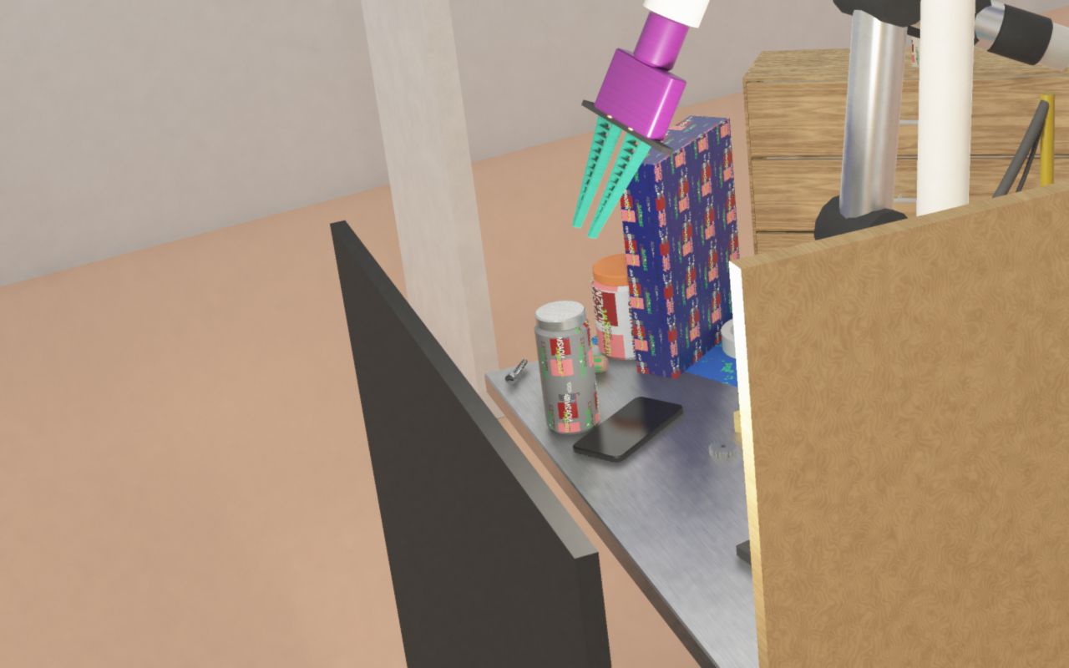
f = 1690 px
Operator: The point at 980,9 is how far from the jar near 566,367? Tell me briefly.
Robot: Looks like 0.75 meters.
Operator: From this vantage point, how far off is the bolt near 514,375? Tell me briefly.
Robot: About 2.19 meters from the camera.
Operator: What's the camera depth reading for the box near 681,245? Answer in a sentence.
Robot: It's 2.12 meters away.
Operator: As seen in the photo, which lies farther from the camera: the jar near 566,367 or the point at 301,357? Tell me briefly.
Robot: The point at 301,357, I'd say.
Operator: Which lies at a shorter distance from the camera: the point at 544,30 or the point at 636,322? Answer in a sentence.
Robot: I'd say the point at 636,322.
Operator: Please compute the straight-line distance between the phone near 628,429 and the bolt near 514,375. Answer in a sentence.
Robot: They're about 0.22 meters apart.
